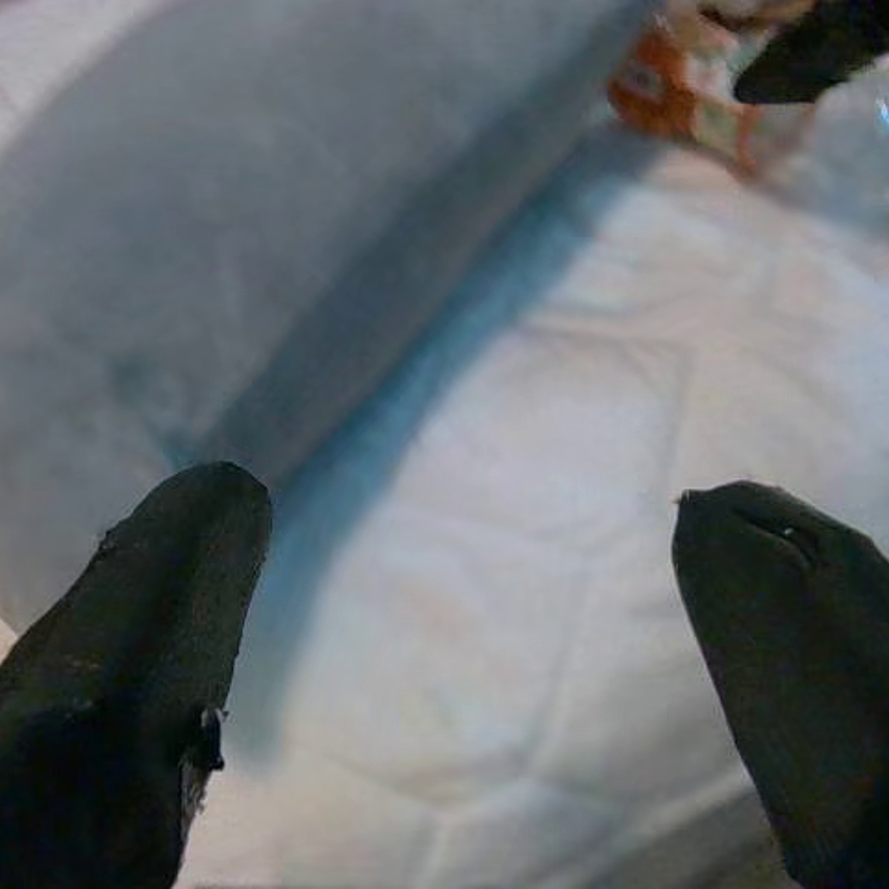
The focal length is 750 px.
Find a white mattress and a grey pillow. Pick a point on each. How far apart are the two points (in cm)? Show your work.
White mattress: pixel (476, 702), depth ≈ 28.4 cm
Grey pillow: pixel (204, 254), depth ≈ 25.1 cm
Gap across the image ≈ 18.7 cm
Depth gap = 28.4 − 25.1 = 3.3 cm
Total distance = √(gap across the image² + depth gap²) = √(18.7² + 3.3²) = 19.0 cm
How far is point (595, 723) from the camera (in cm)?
28.3
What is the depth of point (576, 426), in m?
0.324
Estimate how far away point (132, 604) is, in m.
0.067
